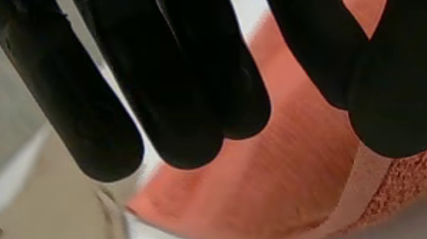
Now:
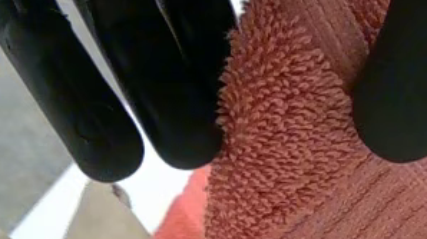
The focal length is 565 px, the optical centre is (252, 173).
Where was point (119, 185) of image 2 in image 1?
hidden
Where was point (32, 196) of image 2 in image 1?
[9, 153]
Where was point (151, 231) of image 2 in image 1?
hidden
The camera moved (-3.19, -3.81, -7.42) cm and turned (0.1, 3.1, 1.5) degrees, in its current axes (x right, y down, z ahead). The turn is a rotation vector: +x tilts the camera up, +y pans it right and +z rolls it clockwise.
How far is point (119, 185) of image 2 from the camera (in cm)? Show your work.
In image 1: hidden, so can't triangulate
Depth ≈ 49.6 cm
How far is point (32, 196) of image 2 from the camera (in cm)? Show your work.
In image 1: (9, 153)
Lens distortion: small
With the camera's turn undone = (9, 153) rotated by (-0.1, -3.1, -1.5) degrees = (-29, 160)
Disparity in x = -29 - 32 = -61 px
Pixels from centre = -29 - 252 = -281 px
Depth = (focal length · move right - pixels from centre · move ahead) / disparity = (565 · (-3.19) - (-281) · (-7.42)) / (-61) = (-1802.35 - 2085.02) / (-61) = -3887.37 / (-61) = 63.7 cm
